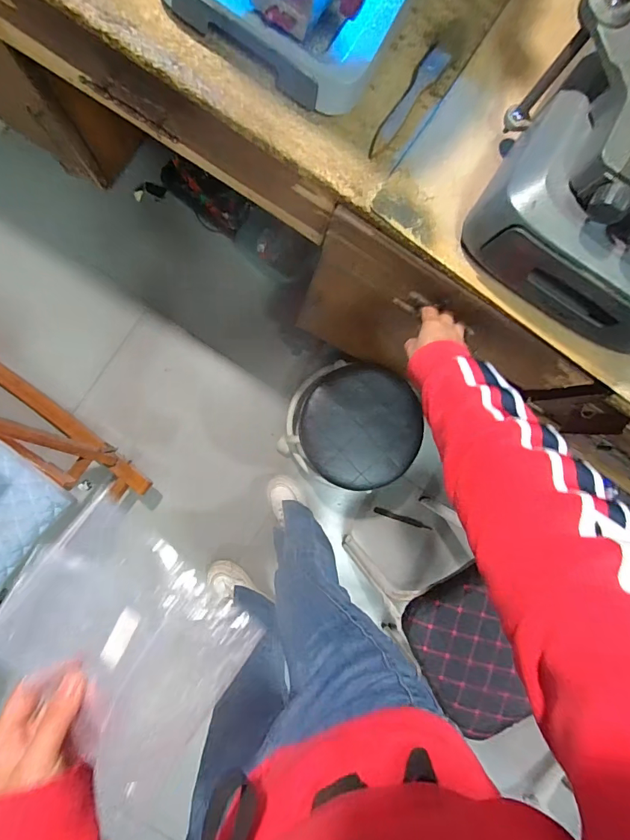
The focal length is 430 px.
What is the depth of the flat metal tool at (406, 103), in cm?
44.6
